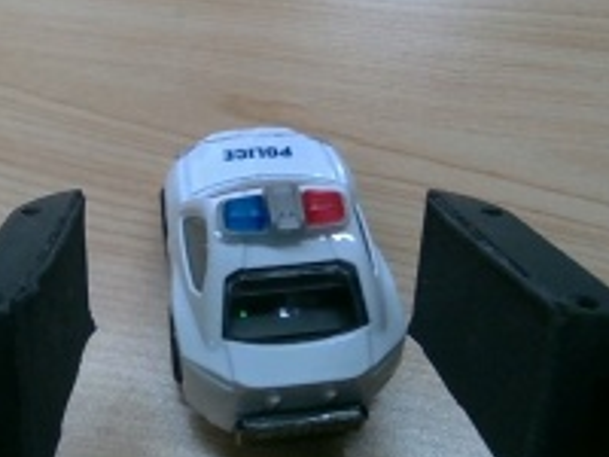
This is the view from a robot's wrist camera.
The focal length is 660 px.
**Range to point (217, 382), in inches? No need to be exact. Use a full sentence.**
From where the picture was taken, point (217, 382) is about 4 in away.

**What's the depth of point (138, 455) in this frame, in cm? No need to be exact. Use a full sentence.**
The range from the camera to point (138, 455) is 12 cm.

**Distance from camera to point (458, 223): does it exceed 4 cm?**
yes

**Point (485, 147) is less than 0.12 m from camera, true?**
no

